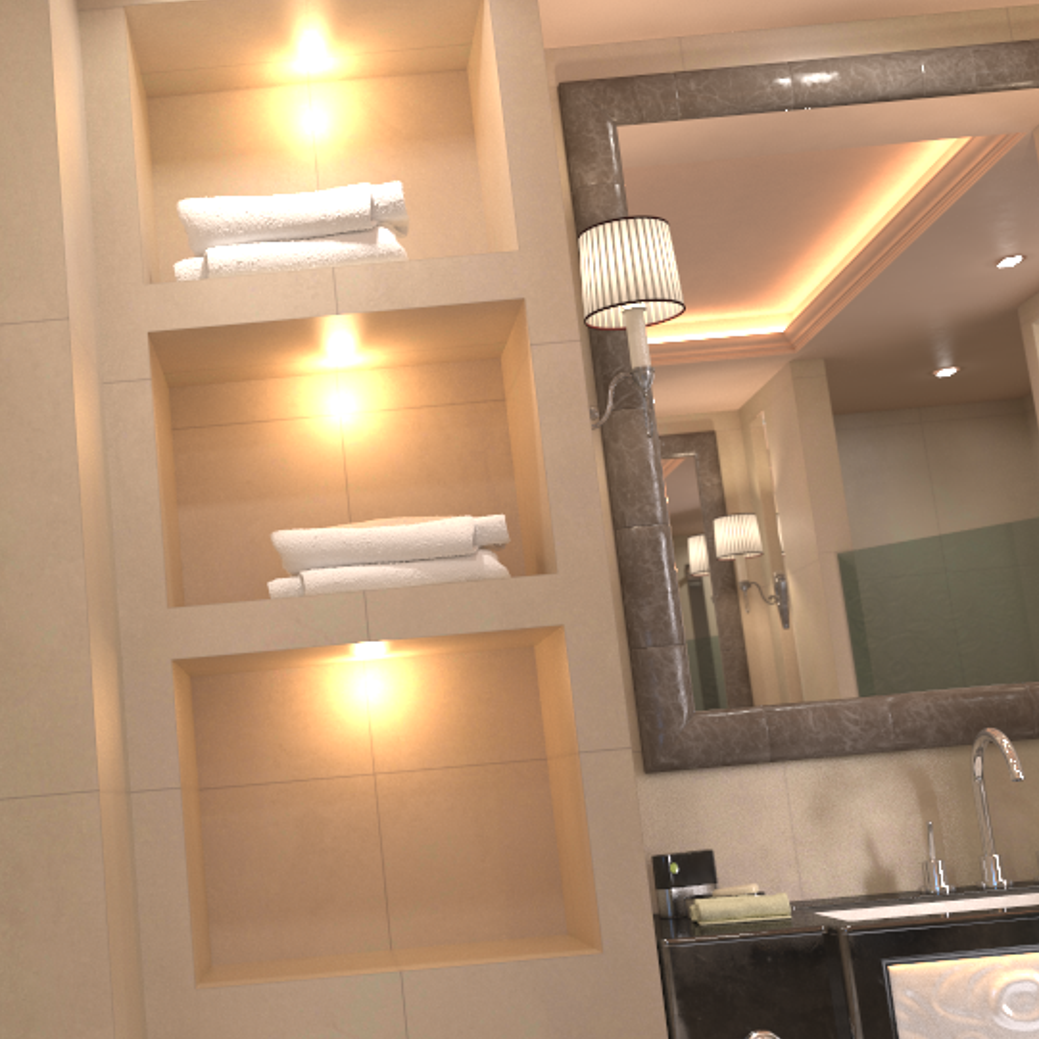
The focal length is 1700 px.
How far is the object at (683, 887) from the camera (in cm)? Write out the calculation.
Endpoints: (684, 851), (684, 918)
Physical size ≈ 11.5 cm
Size in the image = 918 - 851 = 67 px
Distance = focal length × physical size / size in the image = 1700 × 11.5 / 67 = 291.8 cm
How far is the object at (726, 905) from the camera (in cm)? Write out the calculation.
Endpoints: (688, 909), (774, 903)
Physical size ≈ 14.4 cm
Size in the image = √((774 - 688)² + (909 - 903)²) = 86 px
Distance = focal length × physical size / size in the image = 1700 × 14.4 / 86 = 284.7 cm
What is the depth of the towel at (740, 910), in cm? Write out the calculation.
Endpoints: (688, 912), (791, 905)
Physical size ≈ 16.4 cm
Size in the image = √((791 - 688)² + (912 - 905)²) = 103 px
Distance = focal length × physical size / size in the image = 1700 × 16.4 / 103 = 270.7 cm
